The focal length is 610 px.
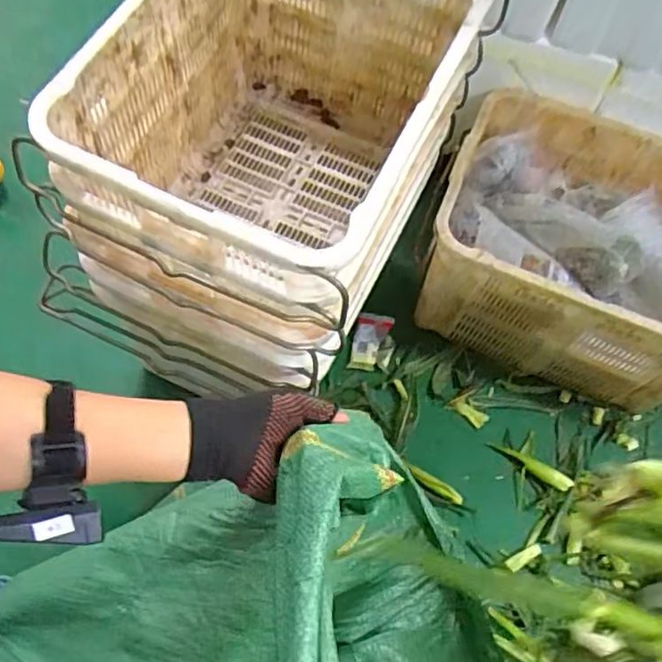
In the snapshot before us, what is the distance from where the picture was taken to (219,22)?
1.275 meters

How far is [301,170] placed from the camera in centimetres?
129.7

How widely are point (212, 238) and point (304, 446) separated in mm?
424

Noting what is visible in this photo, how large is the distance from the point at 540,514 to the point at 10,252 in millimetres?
1500

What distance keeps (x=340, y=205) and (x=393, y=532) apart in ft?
2.461

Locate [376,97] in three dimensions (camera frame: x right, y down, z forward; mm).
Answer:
(81, -446, 1300)

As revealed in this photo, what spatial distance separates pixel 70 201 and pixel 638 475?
0.794m

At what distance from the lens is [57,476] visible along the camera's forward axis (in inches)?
15.32

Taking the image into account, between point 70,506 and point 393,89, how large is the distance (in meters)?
1.074

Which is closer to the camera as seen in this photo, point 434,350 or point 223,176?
point 223,176

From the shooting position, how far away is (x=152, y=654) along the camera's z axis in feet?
1.765

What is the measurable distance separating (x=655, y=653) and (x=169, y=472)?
35.7cm

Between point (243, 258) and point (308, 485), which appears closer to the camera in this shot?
point (308, 485)

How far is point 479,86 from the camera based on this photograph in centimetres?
146.1

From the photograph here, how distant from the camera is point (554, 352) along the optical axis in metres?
1.349

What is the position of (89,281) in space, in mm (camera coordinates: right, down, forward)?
(-430, -81, 1071)

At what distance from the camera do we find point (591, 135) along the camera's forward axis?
1.388 meters

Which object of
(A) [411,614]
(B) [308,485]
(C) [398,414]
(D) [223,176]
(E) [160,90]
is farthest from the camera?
(C) [398,414]

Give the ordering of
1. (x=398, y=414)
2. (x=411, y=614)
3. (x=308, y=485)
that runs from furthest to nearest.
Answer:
(x=398, y=414) → (x=411, y=614) → (x=308, y=485)

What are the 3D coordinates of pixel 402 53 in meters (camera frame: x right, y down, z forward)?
(0.121, -0.484, 1.200)

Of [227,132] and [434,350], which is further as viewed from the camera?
[434,350]

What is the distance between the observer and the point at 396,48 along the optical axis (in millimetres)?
1207

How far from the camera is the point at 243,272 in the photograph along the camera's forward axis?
0.836m
